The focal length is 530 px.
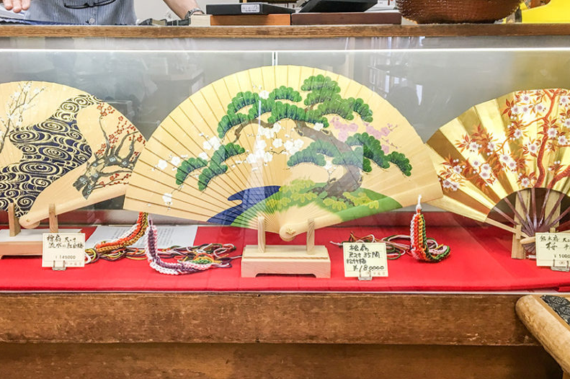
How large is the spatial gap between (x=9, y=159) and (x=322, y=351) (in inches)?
41.1

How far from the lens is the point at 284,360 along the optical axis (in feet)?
4.83

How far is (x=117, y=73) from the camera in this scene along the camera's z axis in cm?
160

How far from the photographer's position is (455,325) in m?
1.40

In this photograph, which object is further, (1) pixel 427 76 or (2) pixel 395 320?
(1) pixel 427 76

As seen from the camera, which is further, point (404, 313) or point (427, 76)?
point (427, 76)

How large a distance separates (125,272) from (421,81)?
1.07 m

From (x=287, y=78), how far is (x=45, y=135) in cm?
71

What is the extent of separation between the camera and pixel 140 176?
1447 mm

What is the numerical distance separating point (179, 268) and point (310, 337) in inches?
15.5

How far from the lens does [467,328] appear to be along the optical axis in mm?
1402

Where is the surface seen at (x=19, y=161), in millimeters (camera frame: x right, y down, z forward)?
(-769, -82, 1504)

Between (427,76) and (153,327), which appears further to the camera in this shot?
(427,76)

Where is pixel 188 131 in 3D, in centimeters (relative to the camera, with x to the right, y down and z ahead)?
(-26, -16, 144)

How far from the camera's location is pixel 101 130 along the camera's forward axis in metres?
1.51

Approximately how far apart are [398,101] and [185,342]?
0.95 m

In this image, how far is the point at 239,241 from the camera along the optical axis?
5.45ft

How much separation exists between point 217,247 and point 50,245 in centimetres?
47

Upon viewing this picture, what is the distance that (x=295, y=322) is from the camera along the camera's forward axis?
1378 mm

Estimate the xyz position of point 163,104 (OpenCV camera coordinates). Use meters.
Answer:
(-0.39, -0.27, 1.68)

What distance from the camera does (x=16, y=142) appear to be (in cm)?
149
